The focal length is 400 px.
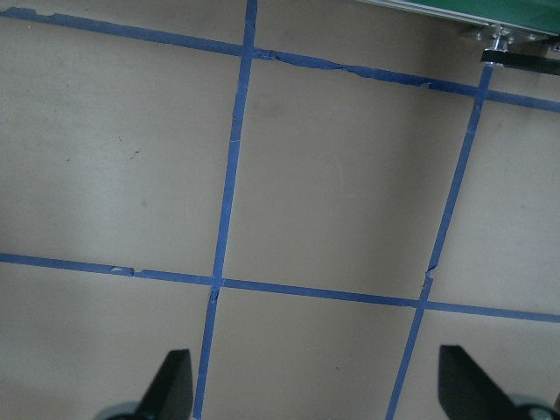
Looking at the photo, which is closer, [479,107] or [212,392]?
[479,107]

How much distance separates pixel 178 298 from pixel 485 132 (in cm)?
37.5

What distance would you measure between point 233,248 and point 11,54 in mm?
277

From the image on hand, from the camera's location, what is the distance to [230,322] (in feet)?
1.523

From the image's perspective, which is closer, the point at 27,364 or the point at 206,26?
the point at 206,26

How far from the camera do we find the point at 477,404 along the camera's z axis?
116 mm

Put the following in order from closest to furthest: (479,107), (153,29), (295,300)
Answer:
(153,29)
(479,107)
(295,300)

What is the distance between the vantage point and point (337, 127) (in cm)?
41.0

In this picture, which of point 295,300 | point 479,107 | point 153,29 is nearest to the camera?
point 153,29

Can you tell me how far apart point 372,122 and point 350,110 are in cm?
2.6

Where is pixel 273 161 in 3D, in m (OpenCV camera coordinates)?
(-0.010, -0.049, 0.415)

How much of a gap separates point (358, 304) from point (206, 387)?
209 mm

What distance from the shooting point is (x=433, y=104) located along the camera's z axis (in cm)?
41.1

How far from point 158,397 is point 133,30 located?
0.352 metres

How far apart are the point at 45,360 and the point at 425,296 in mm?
445

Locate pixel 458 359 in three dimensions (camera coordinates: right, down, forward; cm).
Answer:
(5.7, 4.9, 13.2)

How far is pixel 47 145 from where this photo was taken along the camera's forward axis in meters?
0.394

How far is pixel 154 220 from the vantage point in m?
0.423

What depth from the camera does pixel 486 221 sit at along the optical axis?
1.485 ft

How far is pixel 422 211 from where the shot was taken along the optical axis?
0.443 m

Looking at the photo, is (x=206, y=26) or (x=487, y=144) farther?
(x=487, y=144)

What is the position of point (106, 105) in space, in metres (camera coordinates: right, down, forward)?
(-0.170, -0.100, 0.387)

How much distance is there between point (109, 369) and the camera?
470 mm
